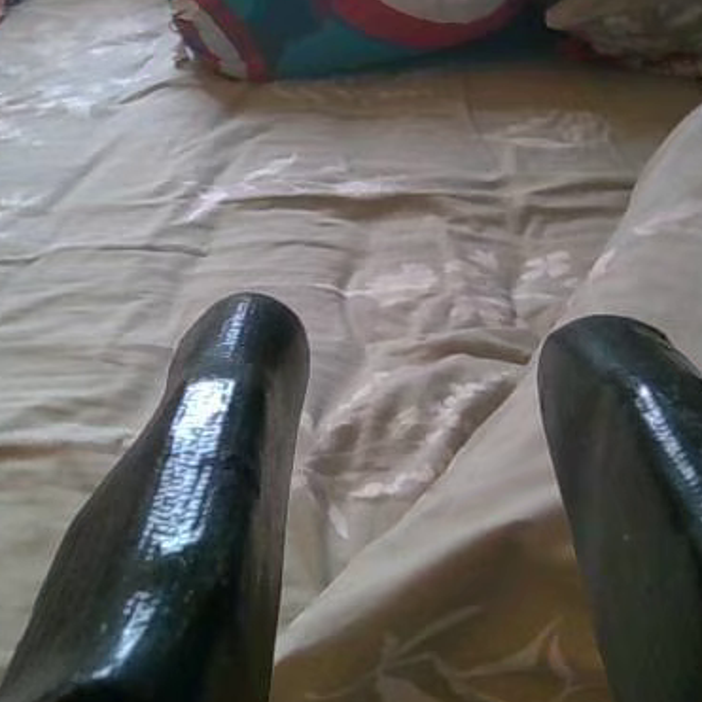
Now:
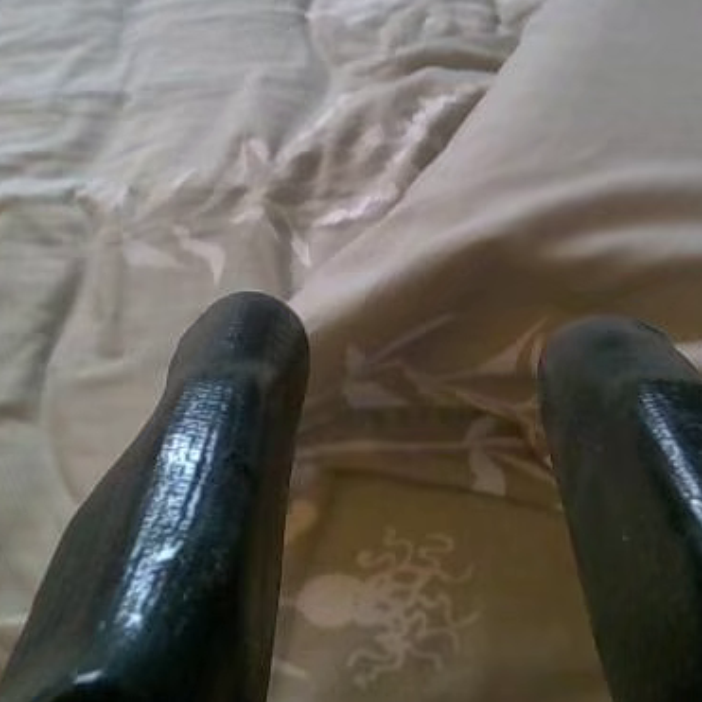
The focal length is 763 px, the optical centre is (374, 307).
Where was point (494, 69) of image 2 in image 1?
[516, 361]
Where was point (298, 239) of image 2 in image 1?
[334, 508]
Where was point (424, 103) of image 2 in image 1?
[455, 388]
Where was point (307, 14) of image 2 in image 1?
[344, 292]
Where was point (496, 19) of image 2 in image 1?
[514, 313]
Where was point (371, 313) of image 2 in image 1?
[423, 601]
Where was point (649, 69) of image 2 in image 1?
hidden
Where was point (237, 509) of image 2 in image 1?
on the gripper
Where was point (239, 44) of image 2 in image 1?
hidden
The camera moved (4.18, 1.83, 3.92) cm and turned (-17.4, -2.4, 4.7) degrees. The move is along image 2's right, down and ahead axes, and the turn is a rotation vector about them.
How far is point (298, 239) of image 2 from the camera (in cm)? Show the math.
Same point in image 1: (334, 508)
Lens distortion: small
Corrected for the turn = (334, 508) rotated by (17.4, 2.4, -4.7) degrees = (374, 273)
Shift in x = 374 - 298 = 76 px
Pixels from centre = 374 - 374 = 0 px
Depth = (focal length * move right - pixels from centre * move ahead) / shift = (763 * 4.18 - 0 * 3.92) / 76 = (3189.34 - 0) / 76 = 3189.34 / 76 = 42.0 cm
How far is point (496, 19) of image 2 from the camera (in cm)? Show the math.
Same point in image 1: (514, 313)
Lens distortion: small
Corrected for the turn = (514, 313) rotated by (17.4, 2.4, -4.7) degrees = (545, 60)
Shift in x = 545 - 496 = 49 px
Pixels from centre = 545 - 374 = 171 px
Depth = (focal length * move right - pixels from centre * move ahead) / shift = (763 * 4.18 - 171 * 3.92) / 49 = (3189.34 - 670.32) / 49 = 2519.02 / 49 = 51.4 cm
